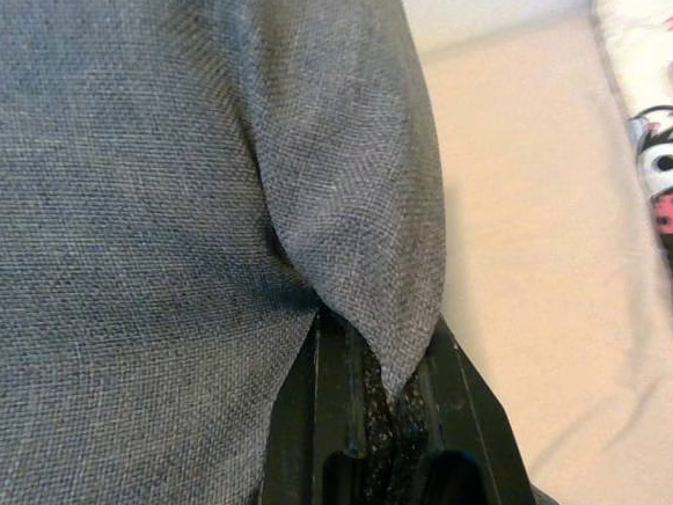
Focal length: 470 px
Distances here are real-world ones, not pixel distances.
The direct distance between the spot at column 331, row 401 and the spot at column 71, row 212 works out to 5.1 cm.
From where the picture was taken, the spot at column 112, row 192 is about 7.6 cm away.
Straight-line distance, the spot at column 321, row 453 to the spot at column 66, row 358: 4.7 cm.
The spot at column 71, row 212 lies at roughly 7.5 cm from the camera.
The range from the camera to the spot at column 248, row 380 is 9.0 cm.
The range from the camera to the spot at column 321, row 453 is 6.2 cm.
